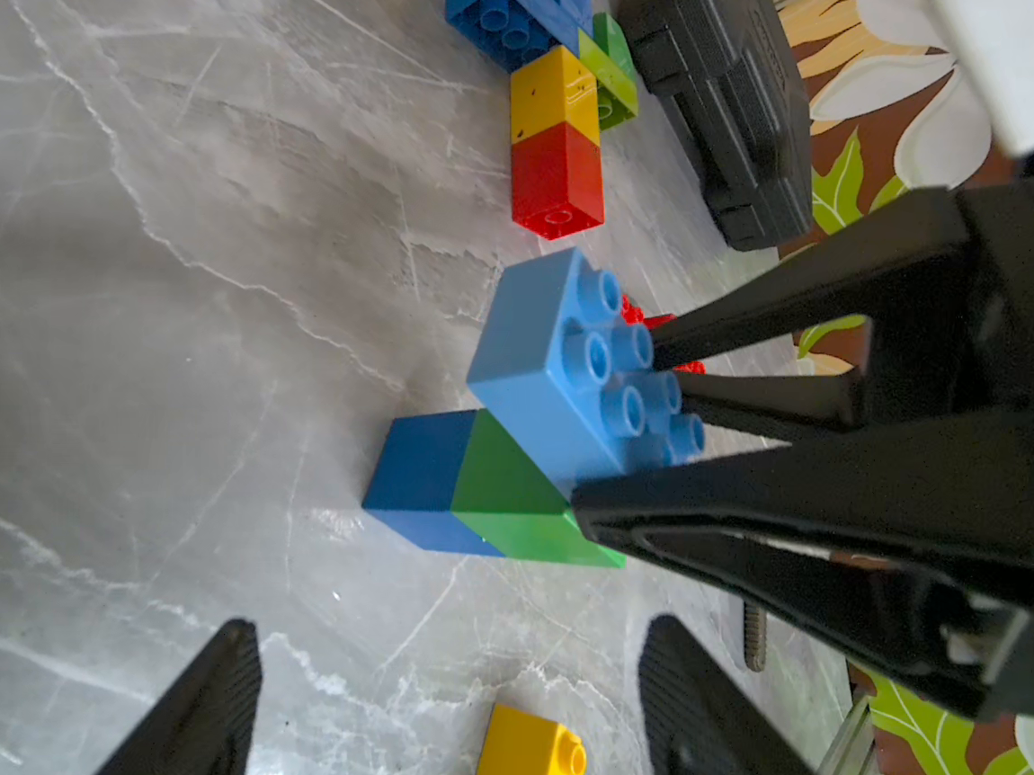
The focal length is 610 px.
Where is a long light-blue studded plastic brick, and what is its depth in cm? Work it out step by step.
Position in the image: (565, 379)
Opposite edges: (505, 271), (627, 473)
Size in the image = √((627 - 505)² + (473 - 271)²) = 236 px
True size ≈ 4.7 cm
Distance from the camera = focal length × true size / size in the image = 610 × 4.7 / 236 = 12.1 cm
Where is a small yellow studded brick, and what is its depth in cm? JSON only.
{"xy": [535, 754], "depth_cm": 20.4}
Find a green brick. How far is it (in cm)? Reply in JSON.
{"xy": [511, 503], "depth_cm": 15.8}
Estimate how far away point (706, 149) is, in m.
0.49
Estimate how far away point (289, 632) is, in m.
0.17
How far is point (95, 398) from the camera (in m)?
0.14
